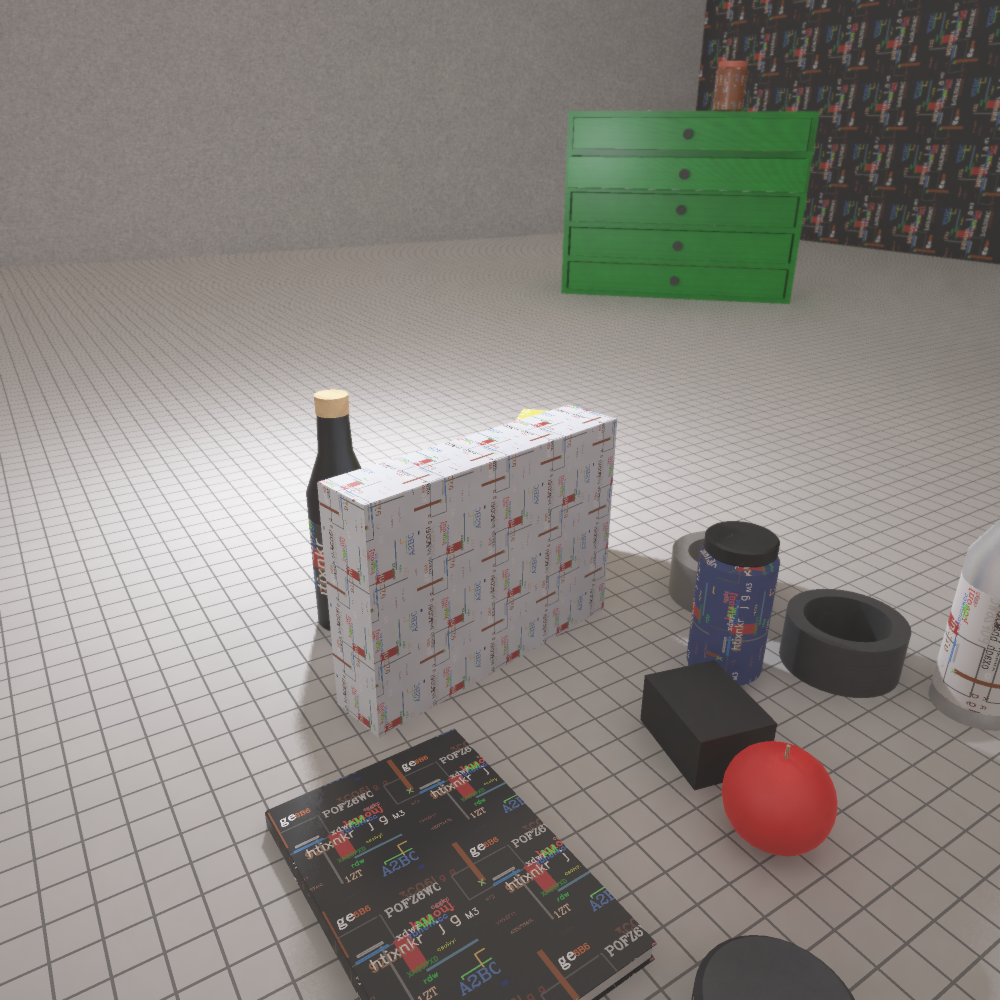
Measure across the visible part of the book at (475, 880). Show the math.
Actual size ~ 15.5 cm
Edges: (337, 956), (557, 837)
Size in pixels = sqrt((557 - 337)**2 + (956 - 837)**2) = 250 px
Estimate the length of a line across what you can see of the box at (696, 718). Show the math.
Actual size ~ 7.8 cm
Edges: (661, 747), (738, 685)
Size in pixels = sqrt((738 - 661)**2 + (747 - 685)**2) = 99 px
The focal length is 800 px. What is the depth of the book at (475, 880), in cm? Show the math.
Distance from the camera = focal length * actual size / size in pixels = 800 * 15.5 / 250 = 49.6 cm
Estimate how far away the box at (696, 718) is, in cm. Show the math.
Distance from the camera = focal length * actual size / size in pixels = 800 * 7.8 / 99 = 63.0 cm
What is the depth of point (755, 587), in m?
0.662
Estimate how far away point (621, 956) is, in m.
0.459
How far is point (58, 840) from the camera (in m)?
0.548
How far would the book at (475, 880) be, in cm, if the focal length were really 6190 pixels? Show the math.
Distance from the camera = focal length * actual size / size in pixels = 6190 * 15.5 / 250 = 383.8 cm
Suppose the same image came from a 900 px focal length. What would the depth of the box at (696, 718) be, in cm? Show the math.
Distance from the camera = focal length * actual size / size in pixels = 900 * 7.8 / 99 = 70.9 cm
